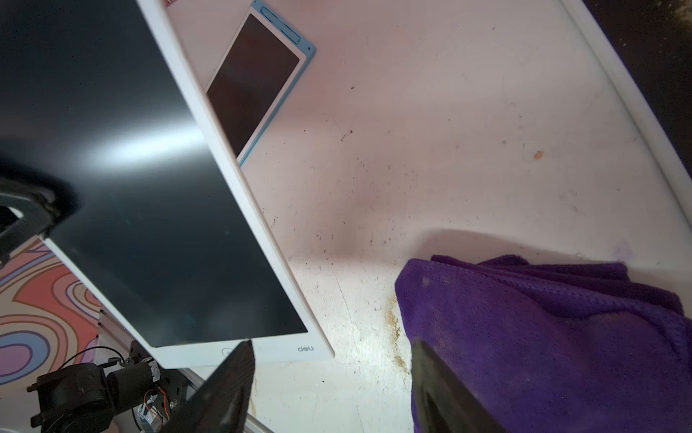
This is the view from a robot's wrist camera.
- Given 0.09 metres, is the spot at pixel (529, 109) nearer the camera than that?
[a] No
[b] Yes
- [a] No
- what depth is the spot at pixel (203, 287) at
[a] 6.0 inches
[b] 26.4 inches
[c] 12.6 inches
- [a] 6.0 inches
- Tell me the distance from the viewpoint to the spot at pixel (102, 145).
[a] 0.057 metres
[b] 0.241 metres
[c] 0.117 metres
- [c] 0.117 metres
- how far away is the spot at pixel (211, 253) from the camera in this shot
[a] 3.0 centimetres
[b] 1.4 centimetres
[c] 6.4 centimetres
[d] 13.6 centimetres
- [d] 13.6 centimetres
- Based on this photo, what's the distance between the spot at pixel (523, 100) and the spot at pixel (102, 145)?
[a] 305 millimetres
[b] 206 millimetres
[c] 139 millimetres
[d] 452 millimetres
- [a] 305 millimetres
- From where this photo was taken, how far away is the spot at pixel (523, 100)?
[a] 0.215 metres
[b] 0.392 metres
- [a] 0.215 metres
